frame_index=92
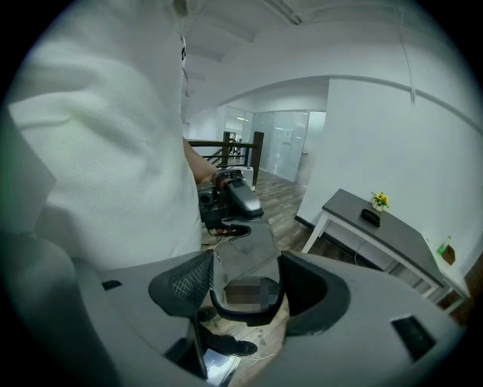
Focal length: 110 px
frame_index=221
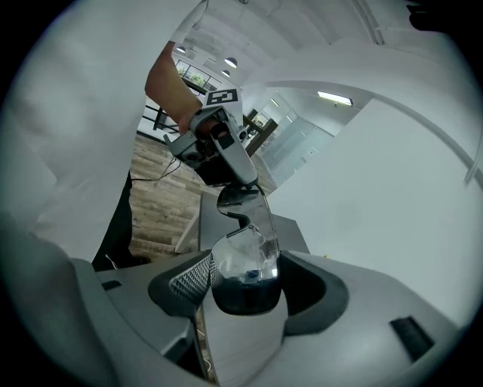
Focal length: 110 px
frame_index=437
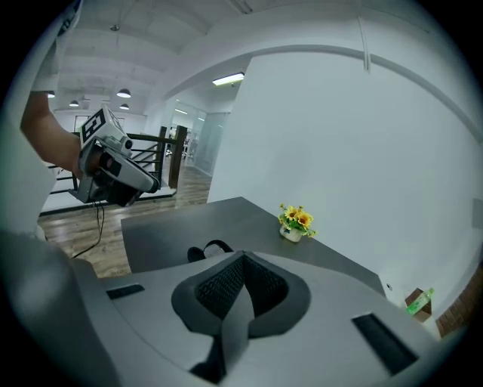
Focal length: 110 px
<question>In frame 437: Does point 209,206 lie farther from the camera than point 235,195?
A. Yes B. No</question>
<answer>B. No</answer>
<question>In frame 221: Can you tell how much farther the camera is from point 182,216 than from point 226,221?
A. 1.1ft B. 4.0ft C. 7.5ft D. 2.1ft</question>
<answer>D. 2.1ft</answer>
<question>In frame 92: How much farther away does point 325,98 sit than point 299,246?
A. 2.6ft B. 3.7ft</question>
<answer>A. 2.6ft</answer>
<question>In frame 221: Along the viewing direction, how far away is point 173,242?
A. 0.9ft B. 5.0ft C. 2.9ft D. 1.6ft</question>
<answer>C. 2.9ft</answer>
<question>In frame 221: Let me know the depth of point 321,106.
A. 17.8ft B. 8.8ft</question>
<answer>B. 8.8ft</answer>
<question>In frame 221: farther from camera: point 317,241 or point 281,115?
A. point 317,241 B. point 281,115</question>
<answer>B. point 281,115</answer>
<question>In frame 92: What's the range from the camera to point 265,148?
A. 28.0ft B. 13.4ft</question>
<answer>B. 13.4ft</answer>
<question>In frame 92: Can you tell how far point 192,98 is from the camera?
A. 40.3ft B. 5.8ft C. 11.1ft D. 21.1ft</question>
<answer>C. 11.1ft</answer>
